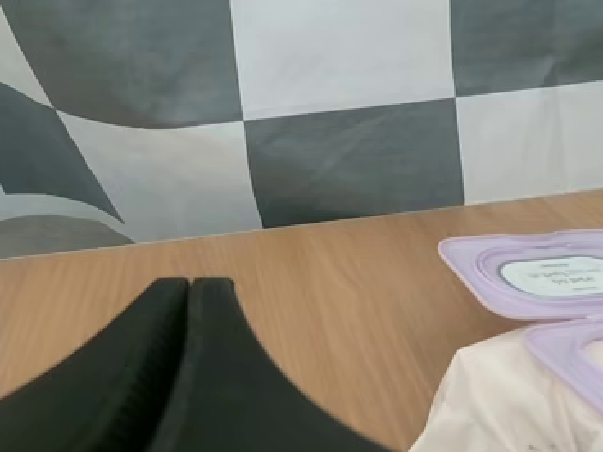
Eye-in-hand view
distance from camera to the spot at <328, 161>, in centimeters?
The camera is 46.0 centimeters from the spot at <328, 161>.

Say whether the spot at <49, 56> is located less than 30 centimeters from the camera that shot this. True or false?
False.

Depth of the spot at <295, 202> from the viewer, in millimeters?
The camera is 468 millimeters from the spot at <295, 202>.

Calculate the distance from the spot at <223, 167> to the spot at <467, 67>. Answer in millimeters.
It's about 190 millimeters.

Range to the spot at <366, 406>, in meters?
I'd say 0.315 meters.

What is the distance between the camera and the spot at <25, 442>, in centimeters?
The camera is 6.4 centimeters from the spot at <25, 442>.

